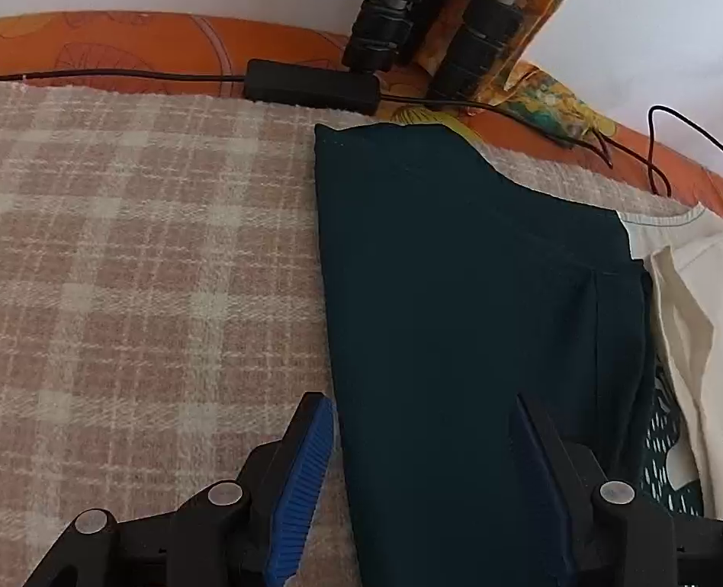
range delta the folded tripod @ x=477, y=43 minus the dark teal garment @ x=469, y=357 (inches): 1.9
distance camera to the pink checked blanket @ x=49, y=311 (inches): 5.1
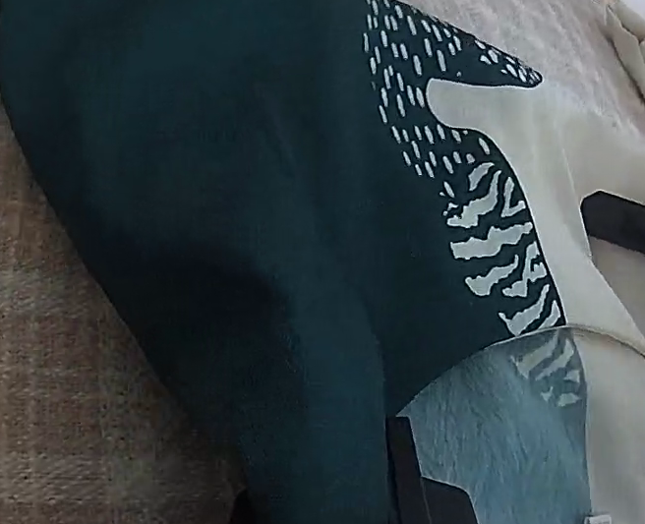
distance camera to the garment @ x=207, y=178 (inches): 4.9
